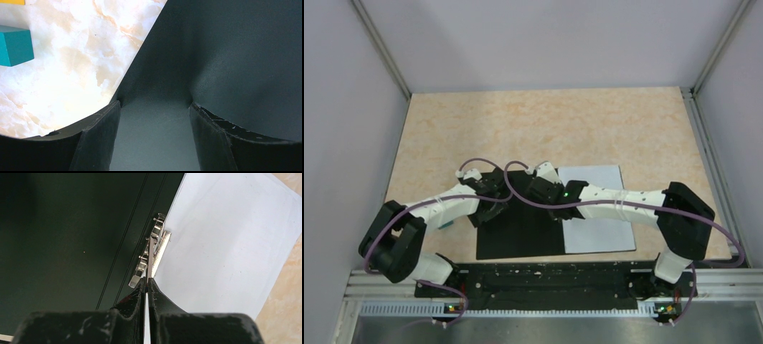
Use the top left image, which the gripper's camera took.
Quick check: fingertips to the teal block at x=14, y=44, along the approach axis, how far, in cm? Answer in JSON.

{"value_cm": 1.5}

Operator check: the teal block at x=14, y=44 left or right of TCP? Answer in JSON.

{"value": "left"}

